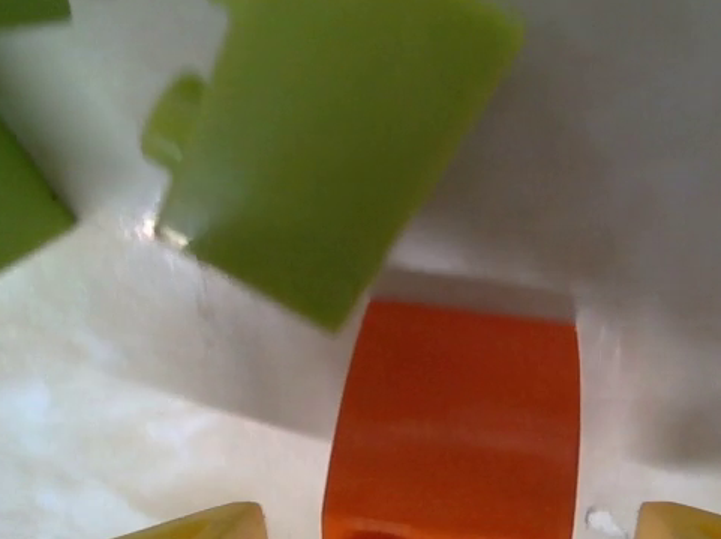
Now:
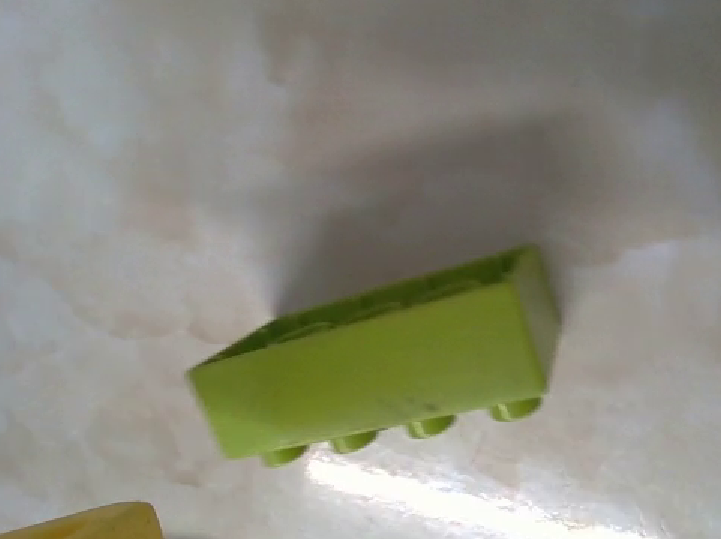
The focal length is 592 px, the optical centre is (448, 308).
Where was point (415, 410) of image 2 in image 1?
moved
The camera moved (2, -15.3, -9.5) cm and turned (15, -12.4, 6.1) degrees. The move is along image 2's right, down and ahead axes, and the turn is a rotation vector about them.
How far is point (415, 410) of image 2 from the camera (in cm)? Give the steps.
Same point in image 1: it moved, so can't triangulate
Depth ≈ 9.8 cm
